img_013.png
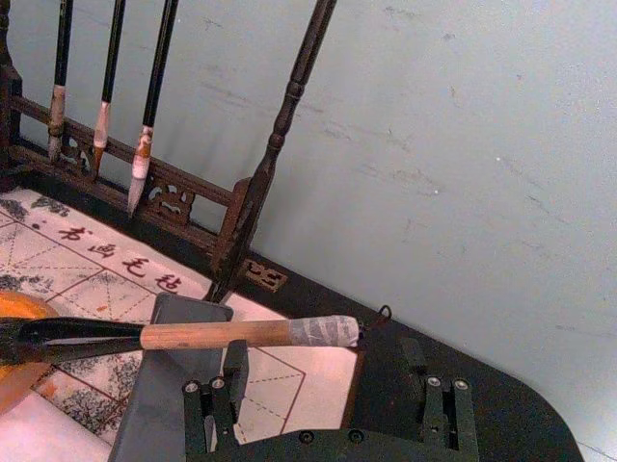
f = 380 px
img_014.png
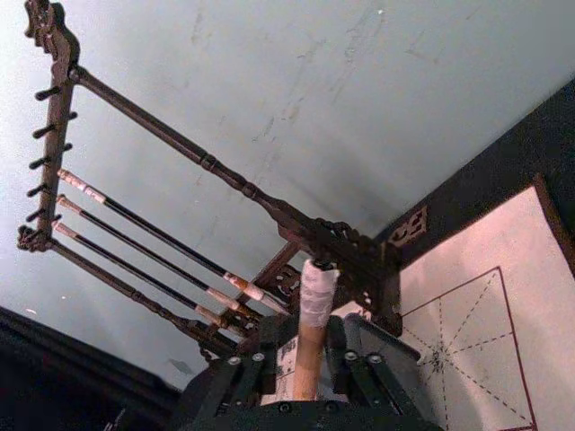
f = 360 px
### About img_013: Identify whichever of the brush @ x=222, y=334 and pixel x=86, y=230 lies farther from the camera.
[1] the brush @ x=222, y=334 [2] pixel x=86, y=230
2

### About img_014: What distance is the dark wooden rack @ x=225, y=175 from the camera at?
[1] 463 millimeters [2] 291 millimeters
2

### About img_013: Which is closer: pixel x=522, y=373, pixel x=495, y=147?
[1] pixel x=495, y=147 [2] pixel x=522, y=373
1

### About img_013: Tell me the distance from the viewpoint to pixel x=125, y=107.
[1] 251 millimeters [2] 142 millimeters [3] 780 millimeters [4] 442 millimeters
4

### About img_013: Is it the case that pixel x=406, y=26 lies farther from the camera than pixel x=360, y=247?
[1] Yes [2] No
2

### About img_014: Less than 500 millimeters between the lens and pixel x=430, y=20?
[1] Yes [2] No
1

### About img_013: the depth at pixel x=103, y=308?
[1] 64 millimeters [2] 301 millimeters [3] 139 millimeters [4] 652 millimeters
2

